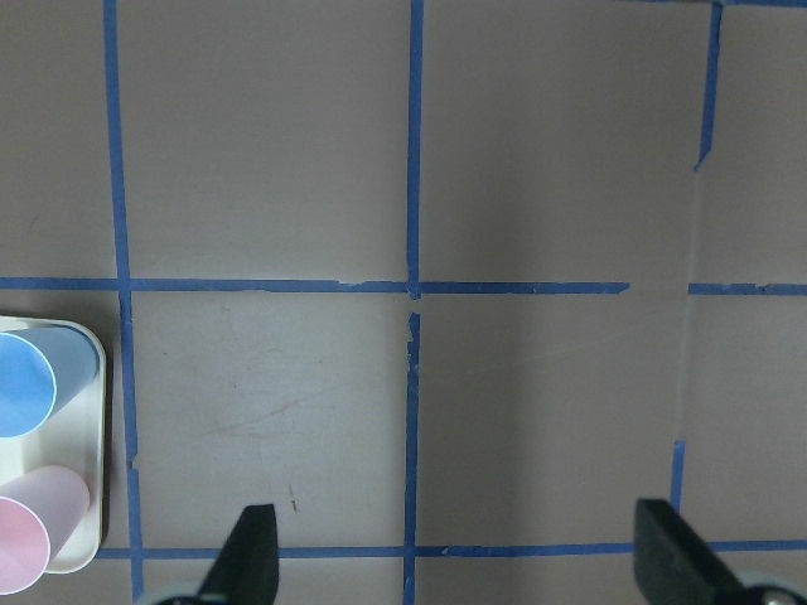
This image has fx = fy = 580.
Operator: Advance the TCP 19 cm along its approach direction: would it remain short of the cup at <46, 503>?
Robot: Yes.
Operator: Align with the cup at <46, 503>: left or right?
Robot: Left.
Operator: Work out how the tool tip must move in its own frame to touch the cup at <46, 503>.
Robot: 28.6 cm left, 12.3 cm down, 26.3 cm forward.
